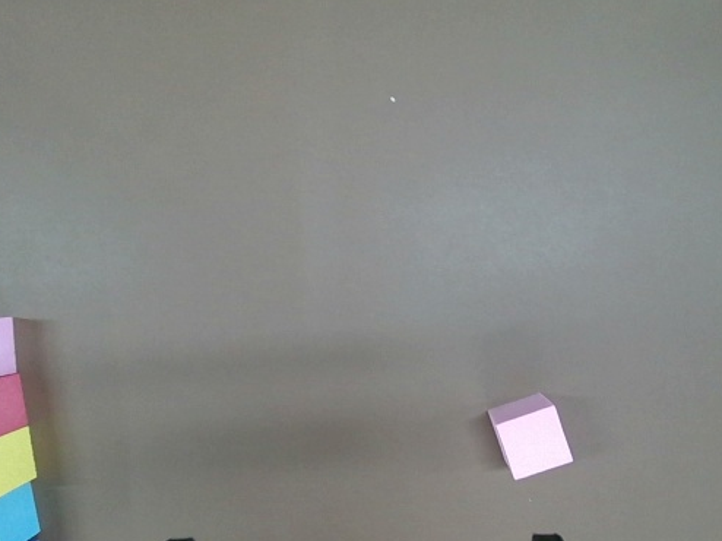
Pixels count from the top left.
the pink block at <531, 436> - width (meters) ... 0.06
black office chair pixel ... no black office chair in view
